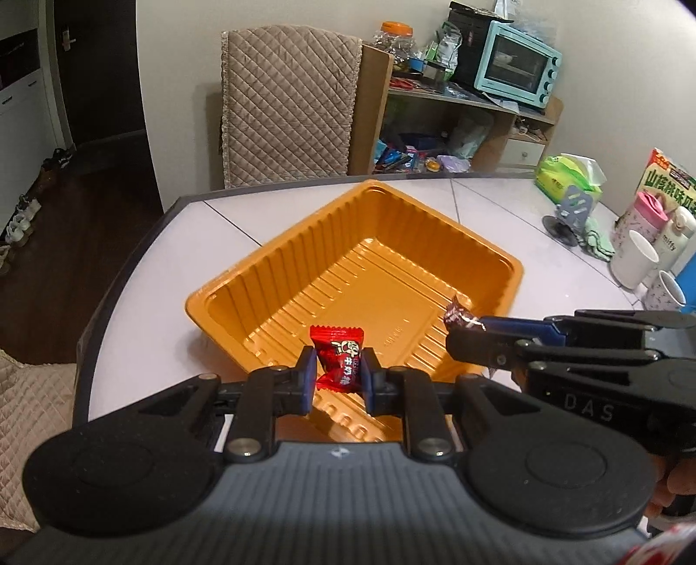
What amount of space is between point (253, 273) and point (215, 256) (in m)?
0.12

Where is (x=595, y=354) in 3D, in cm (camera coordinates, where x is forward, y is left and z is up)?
(9.3, -9.9, -3.1)

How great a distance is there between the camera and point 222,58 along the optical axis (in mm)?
752

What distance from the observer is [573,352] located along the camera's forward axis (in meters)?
0.10

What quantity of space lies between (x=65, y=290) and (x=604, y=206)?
2093mm

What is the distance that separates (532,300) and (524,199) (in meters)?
0.30

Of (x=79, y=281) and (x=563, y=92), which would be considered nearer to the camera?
(x=563, y=92)

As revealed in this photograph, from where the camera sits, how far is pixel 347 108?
977 millimetres

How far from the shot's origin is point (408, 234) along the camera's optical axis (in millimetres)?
386

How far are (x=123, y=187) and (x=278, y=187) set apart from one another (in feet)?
5.93

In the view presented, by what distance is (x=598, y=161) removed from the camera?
96.6cm

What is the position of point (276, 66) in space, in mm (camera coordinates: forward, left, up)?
(818, 193, 629)

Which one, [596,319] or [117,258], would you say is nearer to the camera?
[596,319]

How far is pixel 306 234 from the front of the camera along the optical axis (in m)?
0.32

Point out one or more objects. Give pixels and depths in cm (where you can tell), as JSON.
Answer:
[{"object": "bright red wrapped candy", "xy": [336, 360], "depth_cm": 14.7}, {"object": "phone stand", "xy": [570, 212], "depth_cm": 46.8}, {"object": "pink bottle", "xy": [644, 214]}, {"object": "empty orange plastic tray", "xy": [304, 244], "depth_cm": 31.8}, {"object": "green tissue pack", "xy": [565, 176], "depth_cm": 55.7}, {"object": "snack box", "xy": [669, 178]}]

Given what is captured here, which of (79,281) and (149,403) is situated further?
(79,281)

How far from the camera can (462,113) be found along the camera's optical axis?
4.053ft

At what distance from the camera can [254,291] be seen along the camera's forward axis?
284 mm
